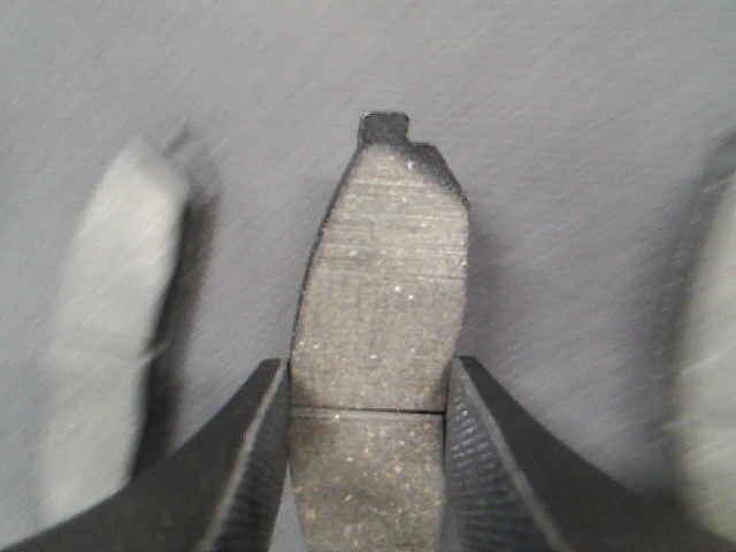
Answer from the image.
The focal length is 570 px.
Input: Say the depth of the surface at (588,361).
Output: Maybe 13.9 centimeters.
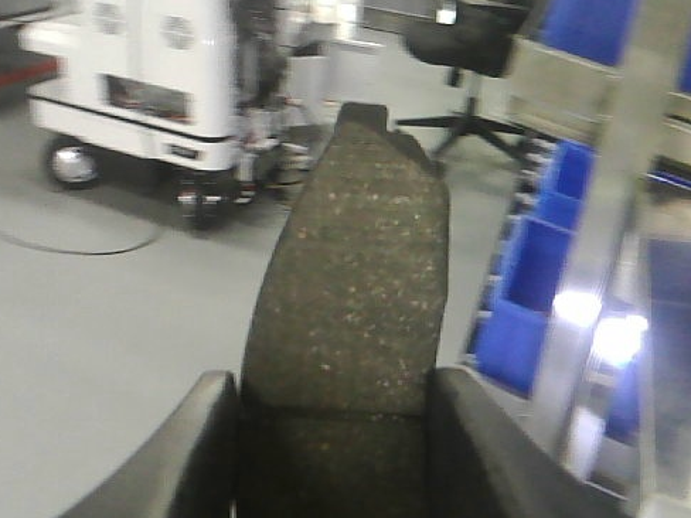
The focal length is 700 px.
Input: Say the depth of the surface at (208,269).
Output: Maybe 207.2 centimeters.
